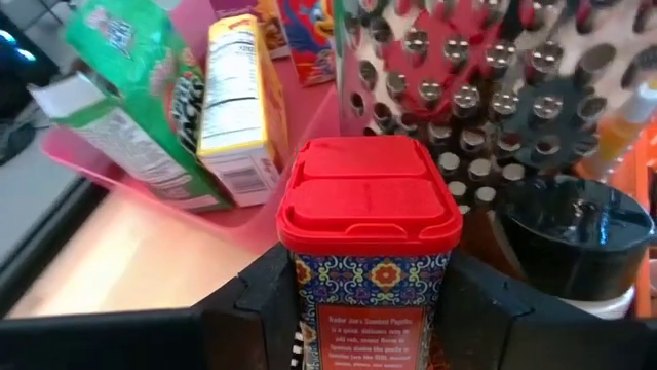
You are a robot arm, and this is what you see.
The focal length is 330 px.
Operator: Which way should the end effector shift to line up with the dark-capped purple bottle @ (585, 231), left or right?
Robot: Right
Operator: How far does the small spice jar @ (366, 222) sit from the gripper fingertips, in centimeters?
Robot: 3.6 cm
